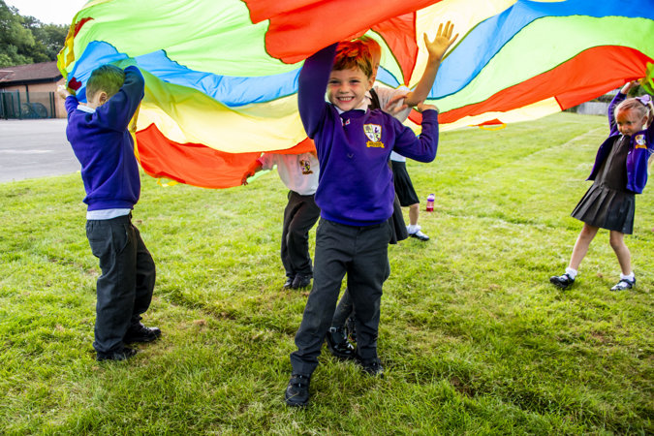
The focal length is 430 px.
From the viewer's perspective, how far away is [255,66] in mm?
2600

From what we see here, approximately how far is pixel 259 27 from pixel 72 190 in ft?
22.5

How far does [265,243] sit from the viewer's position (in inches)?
197

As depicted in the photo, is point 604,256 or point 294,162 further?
point 604,256

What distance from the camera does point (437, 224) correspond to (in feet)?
19.2

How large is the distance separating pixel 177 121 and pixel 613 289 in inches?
156

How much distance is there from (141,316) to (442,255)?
3.05m

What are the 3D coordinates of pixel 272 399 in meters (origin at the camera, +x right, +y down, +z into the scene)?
(-0.31, 1.04, 2.43)

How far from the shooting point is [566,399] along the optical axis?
2.45 metres

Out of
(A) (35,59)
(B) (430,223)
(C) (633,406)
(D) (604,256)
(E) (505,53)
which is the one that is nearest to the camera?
(C) (633,406)

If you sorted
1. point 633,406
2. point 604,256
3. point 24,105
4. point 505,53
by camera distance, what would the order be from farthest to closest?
point 24,105 → point 604,256 → point 505,53 → point 633,406

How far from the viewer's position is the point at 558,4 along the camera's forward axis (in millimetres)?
2424

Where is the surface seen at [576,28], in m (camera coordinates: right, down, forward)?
(1.55, -1.18, 2.64)

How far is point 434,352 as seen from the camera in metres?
2.89

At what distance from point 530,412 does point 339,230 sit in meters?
1.47

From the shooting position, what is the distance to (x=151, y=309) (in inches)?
135

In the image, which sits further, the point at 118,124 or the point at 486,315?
the point at 486,315

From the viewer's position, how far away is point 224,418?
2285mm

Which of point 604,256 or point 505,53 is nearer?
point 505,53

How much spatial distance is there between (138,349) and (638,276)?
4.52 meters

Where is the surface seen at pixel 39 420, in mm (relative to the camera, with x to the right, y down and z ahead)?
(-1513, 1067, 2238)

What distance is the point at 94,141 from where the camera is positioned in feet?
8.11

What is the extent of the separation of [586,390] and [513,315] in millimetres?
914
